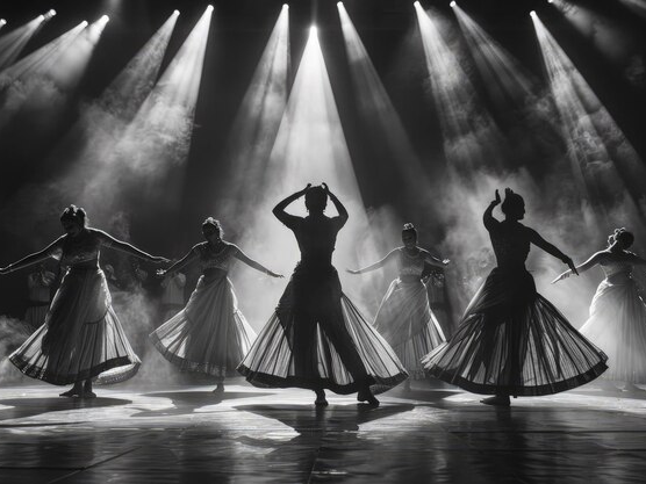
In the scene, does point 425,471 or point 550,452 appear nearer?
point 425,471

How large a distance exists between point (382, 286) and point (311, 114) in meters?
3.84

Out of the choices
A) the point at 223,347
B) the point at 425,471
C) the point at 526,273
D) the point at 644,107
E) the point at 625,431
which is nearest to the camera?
the point at 425,471

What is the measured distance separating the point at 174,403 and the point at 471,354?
8.24 ft

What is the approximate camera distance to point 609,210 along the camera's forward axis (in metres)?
12.1

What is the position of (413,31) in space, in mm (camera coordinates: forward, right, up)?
(12555, 1740, 4062)

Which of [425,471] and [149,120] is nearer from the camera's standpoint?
[425,471]

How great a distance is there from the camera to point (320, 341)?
5.14 meters

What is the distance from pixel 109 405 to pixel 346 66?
30.7ft

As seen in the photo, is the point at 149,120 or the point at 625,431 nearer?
the point at 625,431

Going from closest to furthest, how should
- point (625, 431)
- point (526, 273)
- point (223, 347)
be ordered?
point (625, 431) → point (526, 273) → point (223, 347)

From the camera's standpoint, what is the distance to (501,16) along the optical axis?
40.0ft

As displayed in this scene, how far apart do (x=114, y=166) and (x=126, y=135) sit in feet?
2.10

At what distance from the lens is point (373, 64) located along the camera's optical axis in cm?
1277

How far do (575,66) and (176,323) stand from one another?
9361 mm

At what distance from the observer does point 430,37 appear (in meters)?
12.6

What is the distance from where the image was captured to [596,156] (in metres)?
12.3

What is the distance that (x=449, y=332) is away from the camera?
10.6 m

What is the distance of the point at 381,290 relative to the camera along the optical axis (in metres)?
11.9

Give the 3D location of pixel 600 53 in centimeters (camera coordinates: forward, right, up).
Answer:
(1225, 524, 356)

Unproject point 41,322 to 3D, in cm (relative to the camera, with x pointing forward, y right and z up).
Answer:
(1024, -441, -126)

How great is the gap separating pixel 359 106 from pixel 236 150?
2.59 meters

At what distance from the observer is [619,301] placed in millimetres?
7559
